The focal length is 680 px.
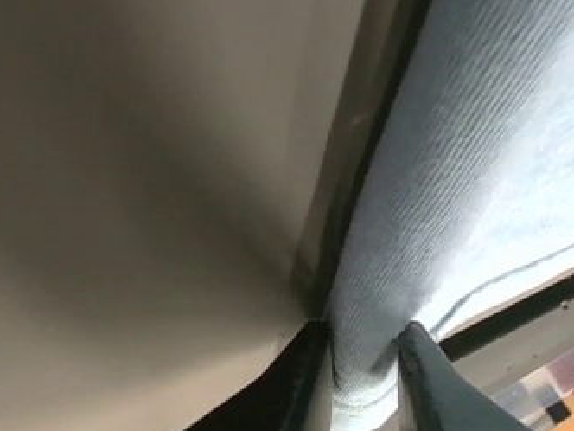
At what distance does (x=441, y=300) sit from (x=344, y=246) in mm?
50

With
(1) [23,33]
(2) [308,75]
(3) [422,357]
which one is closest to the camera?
(1) [23,33]

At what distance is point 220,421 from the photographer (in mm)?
89

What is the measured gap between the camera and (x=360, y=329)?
137mm

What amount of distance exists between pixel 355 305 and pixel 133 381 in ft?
0.144

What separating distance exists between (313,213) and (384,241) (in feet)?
0.051

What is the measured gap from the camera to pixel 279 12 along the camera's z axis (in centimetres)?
6.9

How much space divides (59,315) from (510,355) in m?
0.273

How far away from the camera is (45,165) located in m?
0.070

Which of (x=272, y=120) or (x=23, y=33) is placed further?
(x=272, y=120)

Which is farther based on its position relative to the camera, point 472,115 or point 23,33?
point 472,115

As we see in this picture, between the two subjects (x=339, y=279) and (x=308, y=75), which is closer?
(x=308, y=75)

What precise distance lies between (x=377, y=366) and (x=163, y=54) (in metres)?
0.099

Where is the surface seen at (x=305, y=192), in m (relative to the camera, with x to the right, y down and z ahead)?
(0.003, -0.003, 0.102)

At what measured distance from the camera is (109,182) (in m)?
0.078

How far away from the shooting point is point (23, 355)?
0.099m

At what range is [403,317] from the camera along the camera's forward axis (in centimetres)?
13.6

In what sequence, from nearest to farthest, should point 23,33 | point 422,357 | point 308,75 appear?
point 23,33
point 308,75
point 422,357

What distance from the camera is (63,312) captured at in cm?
9.5

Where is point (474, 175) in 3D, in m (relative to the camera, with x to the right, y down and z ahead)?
(0.030, -0.006, 0.106)

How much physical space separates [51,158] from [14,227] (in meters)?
0.011

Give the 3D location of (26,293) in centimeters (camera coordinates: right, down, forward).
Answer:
(-3.2, 1.0, 8.7)

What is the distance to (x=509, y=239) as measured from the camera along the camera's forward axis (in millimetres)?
156
